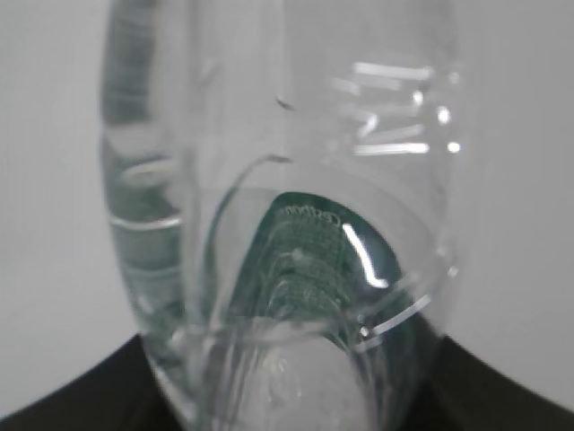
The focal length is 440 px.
Q: If you stretched a string from the spot at column 40, row 361 straight to the spot at column 534, row 291, how long would it be?
A: 38.1 cm
Q: Which is nearer to us in this shot, the spot at column 534, row 291 or the spot at column 40, row 361?
A: The spot at column 40, row 361
Q: Camera distance of the spot at column 489, row 268?
A: 35.3 cm
Q: I want the depth gap: how far behind the spot at column 37, row 189 is the spot at column 109, row 299?
A: 10.4 cm
Q: Does the spot at column 508, row 89 sit beyond the 20 cm mark from the camera? Return a boolean.
A: True
Q: Estimate how far from the lens the spot at column 528, row 157 is.
A: 36.4 cm
Q: Estimate the true distance between the spot at column 489, row 268 and the spot at column 109, row 299.
A: 32.3 cm
Q: I need the actual distance from the spot at column 37, row 189 to the spot at column 508, row 89, not the on-screen one.
A: 36.4 cm
